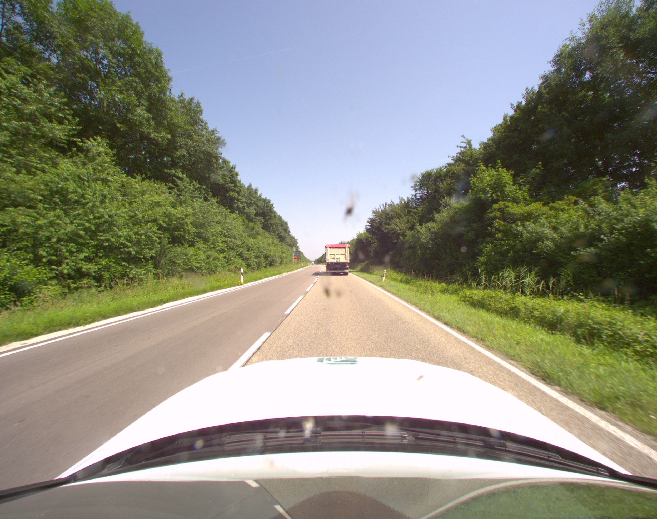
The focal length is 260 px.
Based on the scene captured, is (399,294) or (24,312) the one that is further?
(399,294)

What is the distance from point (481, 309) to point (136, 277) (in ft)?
48.0

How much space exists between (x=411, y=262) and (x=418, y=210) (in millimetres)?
10646

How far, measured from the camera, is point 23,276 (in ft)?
27.4

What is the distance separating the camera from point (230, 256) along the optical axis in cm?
2734

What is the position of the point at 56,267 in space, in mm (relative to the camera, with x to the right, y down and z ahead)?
(-10274, 300, 9893)

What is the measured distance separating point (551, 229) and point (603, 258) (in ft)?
7.23

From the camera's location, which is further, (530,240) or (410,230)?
(410,230)

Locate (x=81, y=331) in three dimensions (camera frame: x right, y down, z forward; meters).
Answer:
(-5.42, 1.57, 5.74)

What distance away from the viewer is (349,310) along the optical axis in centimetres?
784

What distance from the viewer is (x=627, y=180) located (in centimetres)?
1324

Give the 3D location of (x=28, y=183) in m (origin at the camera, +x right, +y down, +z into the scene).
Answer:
(-11.41, -2.86, 10.01)

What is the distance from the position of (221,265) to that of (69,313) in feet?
48.2

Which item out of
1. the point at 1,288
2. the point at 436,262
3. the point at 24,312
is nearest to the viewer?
the point at 24,312

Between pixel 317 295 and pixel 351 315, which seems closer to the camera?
pixel 351 315

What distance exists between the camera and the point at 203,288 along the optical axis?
12.9 m

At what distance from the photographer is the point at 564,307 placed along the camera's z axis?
5.61m

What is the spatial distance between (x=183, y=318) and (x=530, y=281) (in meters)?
12.0

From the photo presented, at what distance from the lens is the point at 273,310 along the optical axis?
26.6 feet

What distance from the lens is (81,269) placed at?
36.5ft

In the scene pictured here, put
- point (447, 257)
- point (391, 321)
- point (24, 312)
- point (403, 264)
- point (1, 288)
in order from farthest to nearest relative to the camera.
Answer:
point (403, 264) > point (447, 257) > point (1, 288) > point (24, 312) > point (391, 321)

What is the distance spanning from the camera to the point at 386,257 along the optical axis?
1403 inches

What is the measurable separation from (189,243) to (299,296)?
1534 cm
